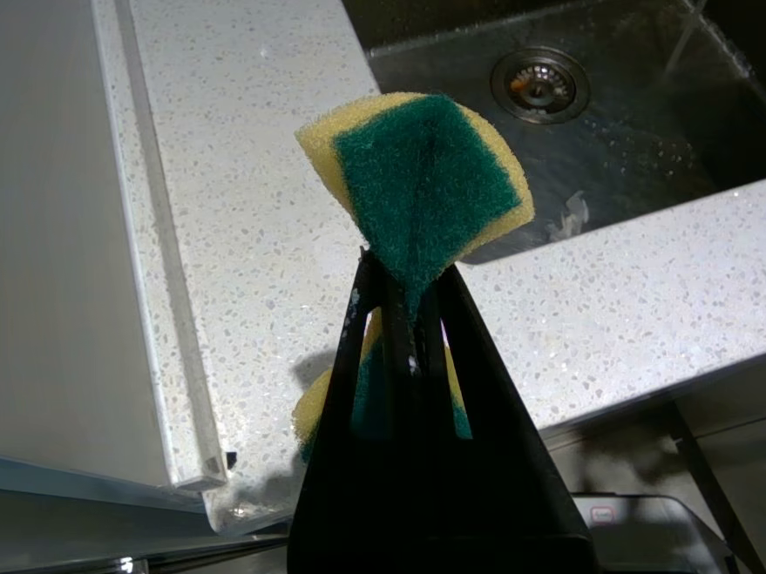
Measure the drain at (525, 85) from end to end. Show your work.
Actual size: about 11.2 cm
Endpoints: (491, 85), (588, 85)
Size in pixels = 588 - 491 = 97 px
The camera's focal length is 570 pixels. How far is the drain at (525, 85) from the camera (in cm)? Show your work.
Depth = focal length * actual size / size in pixels = 570 * 11.2 / 97 = 65.8 cm
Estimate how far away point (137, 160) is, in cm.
28.5
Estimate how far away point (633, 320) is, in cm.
28.5
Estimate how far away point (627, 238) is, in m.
0.309
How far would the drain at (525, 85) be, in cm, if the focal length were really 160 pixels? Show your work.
Depth = focal length * actual size / size in pixels = 160 * 11.2 / 97 = 18.5 cm
